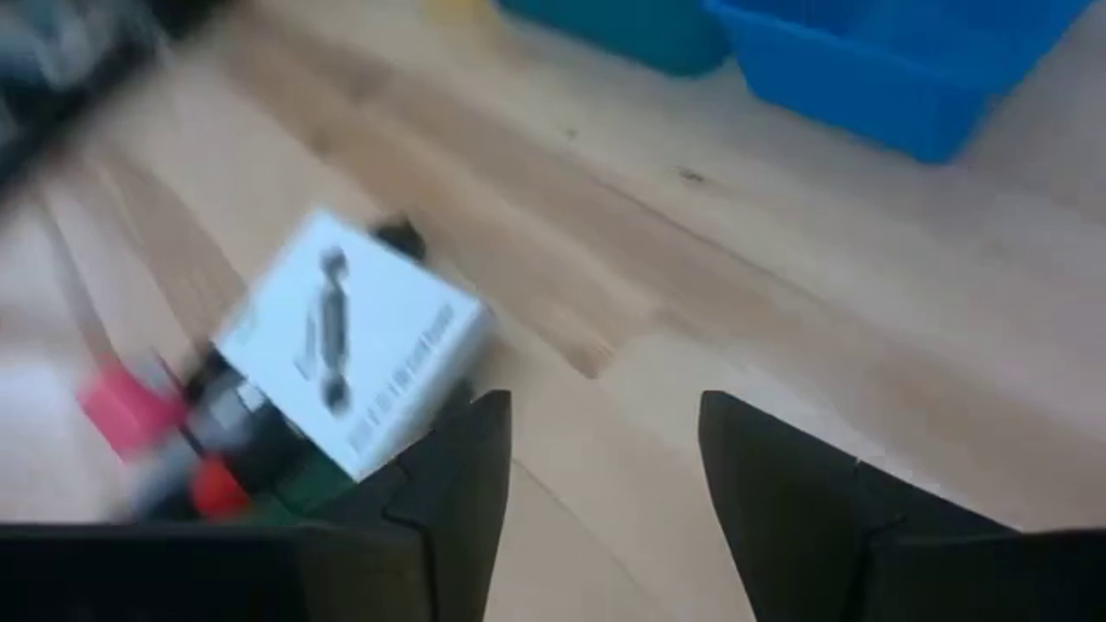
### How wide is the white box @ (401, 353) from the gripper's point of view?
Maybe 8.2 cm.

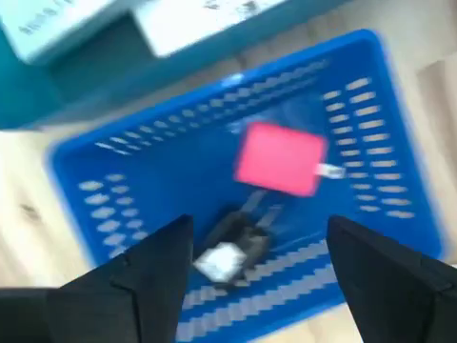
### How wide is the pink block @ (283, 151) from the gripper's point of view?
Maybe 4.0 cm.

